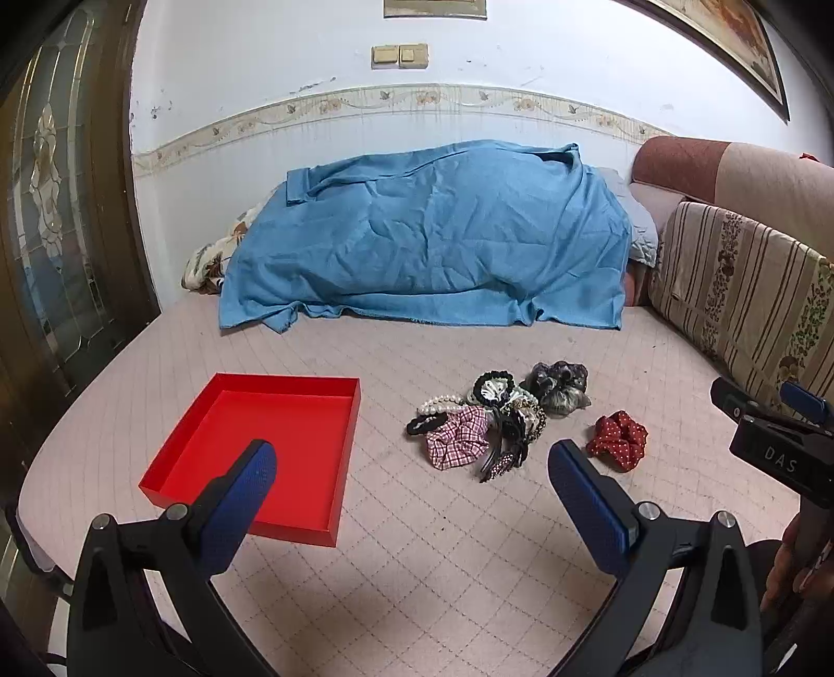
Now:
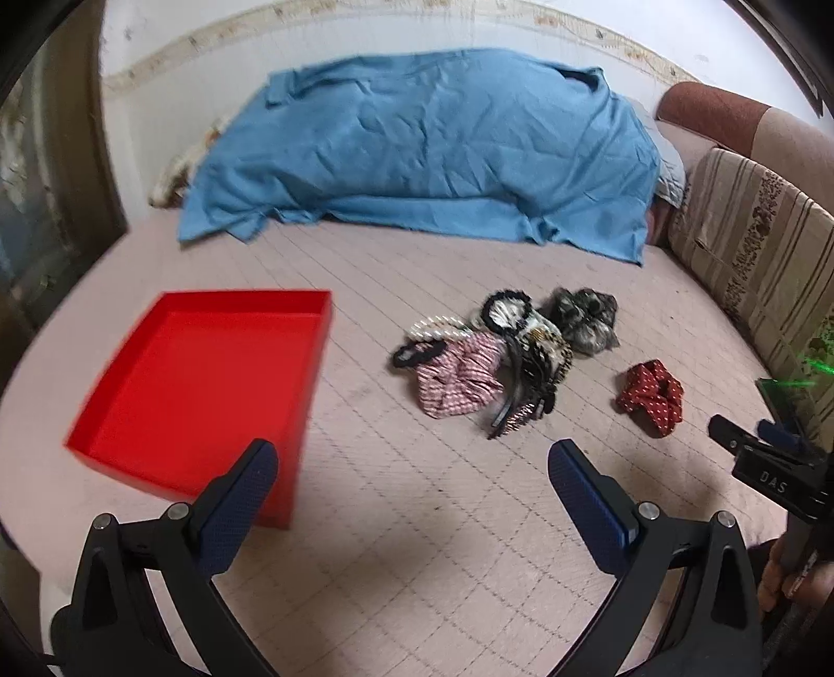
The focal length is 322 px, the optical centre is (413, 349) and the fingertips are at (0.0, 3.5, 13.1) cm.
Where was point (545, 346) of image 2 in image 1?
[523, 412]
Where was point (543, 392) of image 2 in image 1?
[520, 446]
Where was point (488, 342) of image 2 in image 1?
[479, 413]
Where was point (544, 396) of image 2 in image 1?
[522, 448]
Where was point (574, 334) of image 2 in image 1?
[549, 400]
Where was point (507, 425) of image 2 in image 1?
[494, 471]
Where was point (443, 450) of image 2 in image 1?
[447, 491]
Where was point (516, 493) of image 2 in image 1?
[502, 518]
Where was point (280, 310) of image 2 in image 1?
[318, 393]
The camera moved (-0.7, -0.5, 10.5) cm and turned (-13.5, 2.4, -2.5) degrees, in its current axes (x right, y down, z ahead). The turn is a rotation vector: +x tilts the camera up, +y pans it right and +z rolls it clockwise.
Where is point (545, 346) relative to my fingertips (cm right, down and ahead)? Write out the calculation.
In image 1: (523, 412)
Lens distortion: small
Corrected for the turn = (523, 412) rotated by (13.5, -2.4, 2.5) degrees = (505, 339)
Shift in x = 505 − 545 = -40 px
Pixels from centre = 505 − 413 = 92 px
Depth = (focal length × move right − pixels from centre × move ahead) / shift = (322 × (-0.7) − 92 × 10.5) / (-40) = (-225.4 − 966) / (-40) = -1191.4 / (-40) = 29.8 cm
Right of the camera ≈ 13.0 cm
Down from the camera ≈ -0.3 cm
Offset = (right, down, depth) − fingertips = (13.0, -0.3, 29.8) − (0.0, 3.5, 13.1) = (13.0, -3.8, 16.7) cm
Would closing now pinch that exact spot? no
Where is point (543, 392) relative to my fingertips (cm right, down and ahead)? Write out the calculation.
In image 1: (520, 446)
Lens distortion: small
Corrected for the turn = (520, 446) rotated by (13.5, -2.4, 2.5) degrees = (499, 371)
Shift in x = 499 − 543 = -44 px
Pixels from centre = 499 − 413 = 86 px
Depth = (focal length × move right − pixels from centre × move ahead) / shift = (322 × (-0.7) − 86 × 10.5) / (-44) = (-225.4 − 903) / (-44) = -1128.4 / (-44) = 25.6 cm
Right of the camera ≈ 11.0 cm
Down from the camera ≈ 3.6 cm
Offset = (right, down, depth) − fingertips = (11.0, 3.6, 25.6) − (0.0, 3.5, 13.1) = (11.0, 0.1, 12.5) cm
Would closing now pinch that exact spot? no
